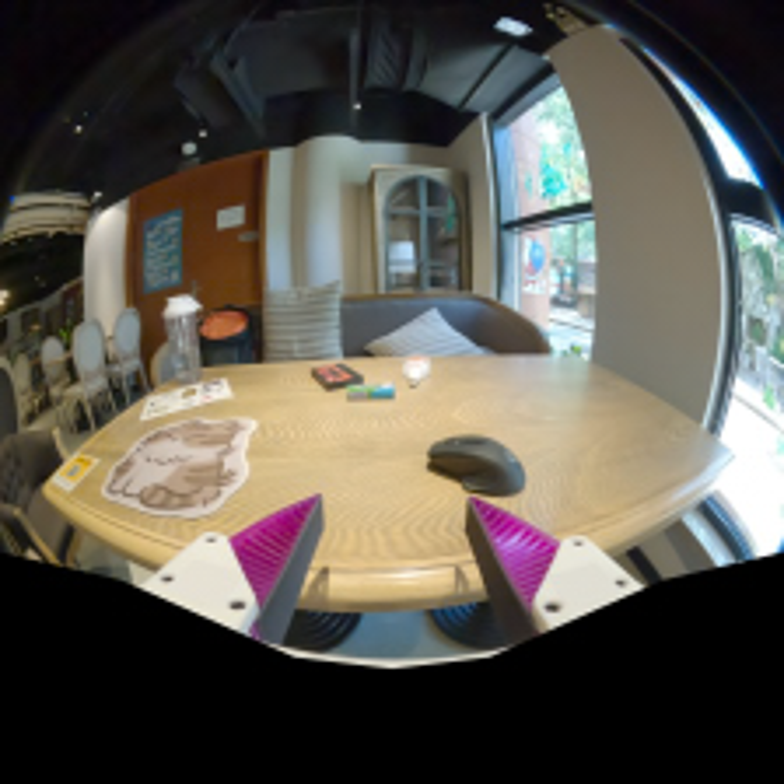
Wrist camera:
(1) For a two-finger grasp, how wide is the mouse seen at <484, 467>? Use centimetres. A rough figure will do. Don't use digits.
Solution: six centimetres
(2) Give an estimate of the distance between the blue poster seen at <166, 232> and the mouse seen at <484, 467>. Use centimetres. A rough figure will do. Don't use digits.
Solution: three hundred sixty-seven centimetres
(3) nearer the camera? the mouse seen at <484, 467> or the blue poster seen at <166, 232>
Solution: the mouse
